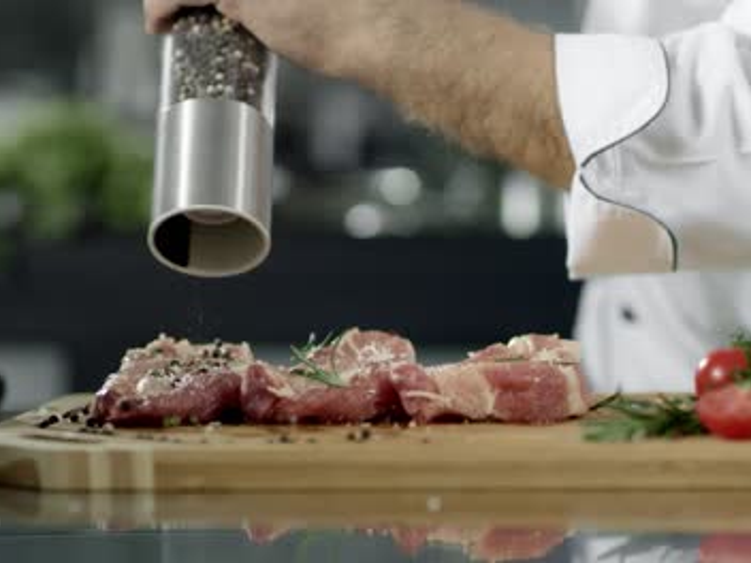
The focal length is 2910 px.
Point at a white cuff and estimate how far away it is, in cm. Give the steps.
Position in the image: (594, 137)
Edges: (606, 35), (615, 271)
Size in the image = √((615 - 606)² + (271 - 35)²) = 236 px
True size ≈ 12.5 cm
Depth = focal length · true size / size in the image = 2910 · 12.5 / 236 = 154.1 cm
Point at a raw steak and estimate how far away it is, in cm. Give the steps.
Position in the image: (500, 384)
Edges: (400, 393), (583, 378)
Size in the image = √((583 - 400)² + (393 - 378)²) = 184 px
True size ≈ 9.5 cm
Depth = focal length · true size / size in the image = 2910 · 9.5 / 184 = 150.2 cm
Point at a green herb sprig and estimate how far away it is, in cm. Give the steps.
Position in the image: (643, 419)
Edges: (585, 423), (696, 414)
Size in the image = √((696 - 585)² + (423 - 414)²) = 111 px
True size ≈ 5.5 cm
Depth = focal length · true size / size in the image = 2910 · 5.5 / 111 = 144.2 cm
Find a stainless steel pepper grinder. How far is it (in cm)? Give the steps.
Position in the image: (214, 148)
Edges: (210, 276), (216, 11)
Size in the image = √((216 - 210)² + (276 - 11)²) = 265 px
True size ≈ 13.8 cm
Depth = focal length · true size / size in the image = 2910 · 13.8 / 265 = 151.5 cm
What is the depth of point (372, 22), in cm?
157.9
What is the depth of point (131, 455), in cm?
139.9
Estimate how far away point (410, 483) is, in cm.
139.6
